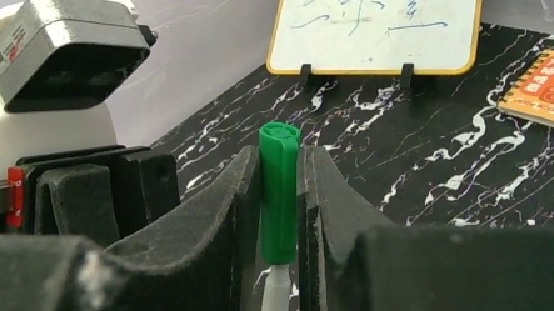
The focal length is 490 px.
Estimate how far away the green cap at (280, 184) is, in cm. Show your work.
Physical span ≈ 4.2 cm
Opposite edges: (280, 123), (280, 264)
Apparent span = 264 - 123 = 141 px
Depth = focal length · physical span / apparent span = 490 · 4.2 / 141 = 14.6 cm
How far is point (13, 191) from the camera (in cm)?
16.3
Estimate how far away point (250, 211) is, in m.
0.11
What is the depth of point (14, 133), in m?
0.17
